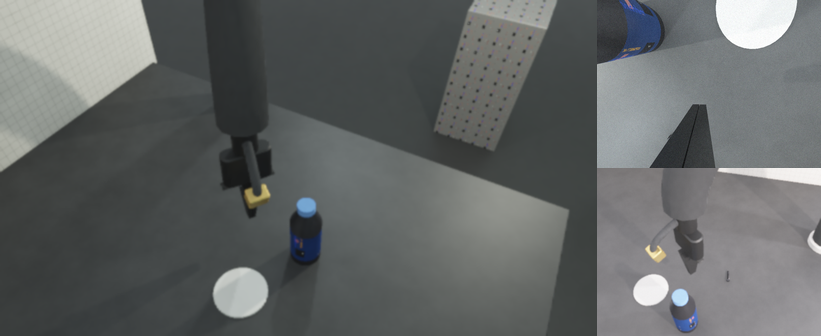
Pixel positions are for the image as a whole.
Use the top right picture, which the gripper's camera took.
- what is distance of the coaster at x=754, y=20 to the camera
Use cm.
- 16.1 centimeters
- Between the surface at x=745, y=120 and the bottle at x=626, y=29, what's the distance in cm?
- 18.2 centimeters
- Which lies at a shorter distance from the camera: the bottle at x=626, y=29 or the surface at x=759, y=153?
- the bottle at x=626, y=29
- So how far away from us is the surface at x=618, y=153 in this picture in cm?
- 22.4 centimeters
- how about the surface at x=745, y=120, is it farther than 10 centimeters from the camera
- yep
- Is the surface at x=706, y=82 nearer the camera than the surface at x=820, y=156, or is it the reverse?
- the surface at x=706, y=82
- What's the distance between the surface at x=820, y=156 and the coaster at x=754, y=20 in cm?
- 24.5 centimeters
